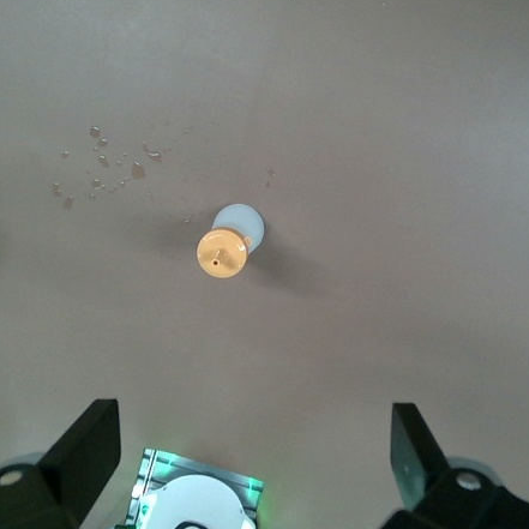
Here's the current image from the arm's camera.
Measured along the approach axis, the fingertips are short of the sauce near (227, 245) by 33.1 cm.
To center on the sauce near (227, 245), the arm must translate left.
